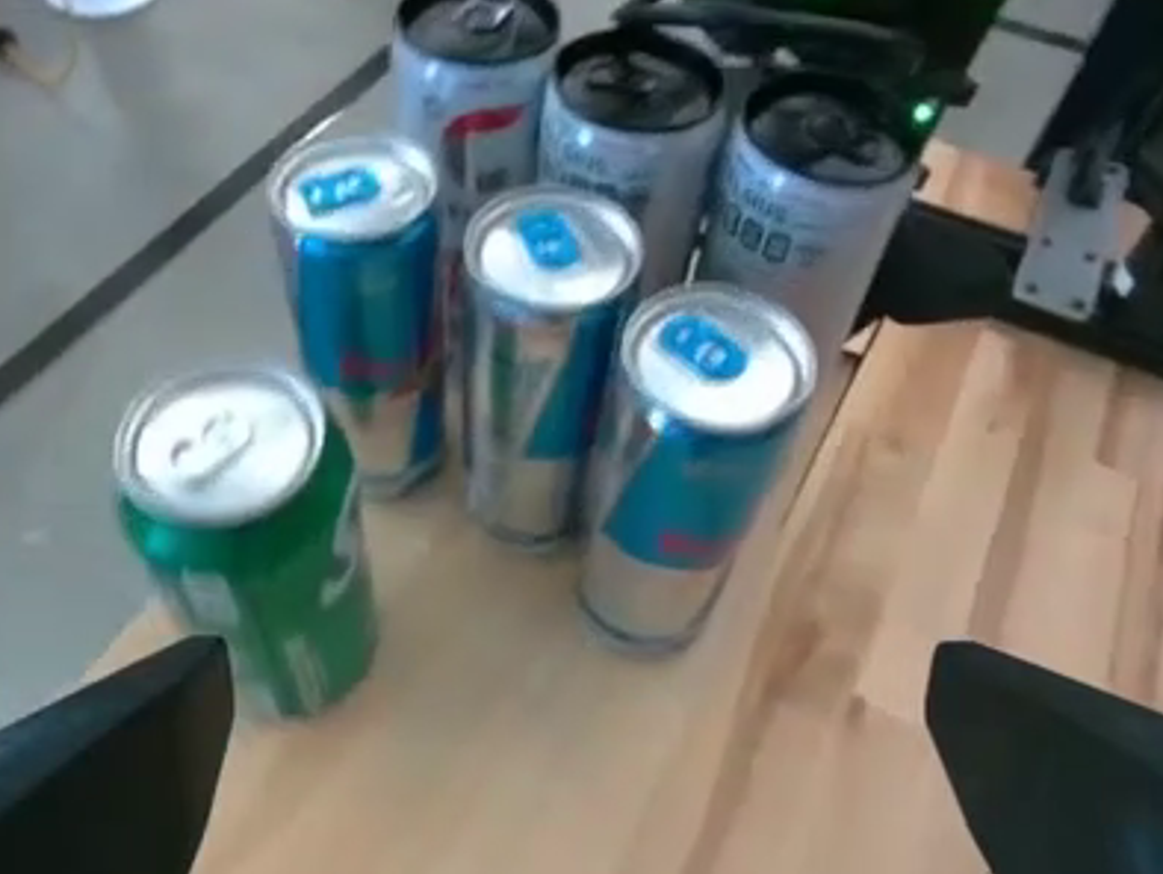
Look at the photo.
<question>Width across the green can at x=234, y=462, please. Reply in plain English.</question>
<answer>About 0.058 m across.</answer>
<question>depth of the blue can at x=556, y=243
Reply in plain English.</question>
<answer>Somewhere near 0.282 m.</answer>
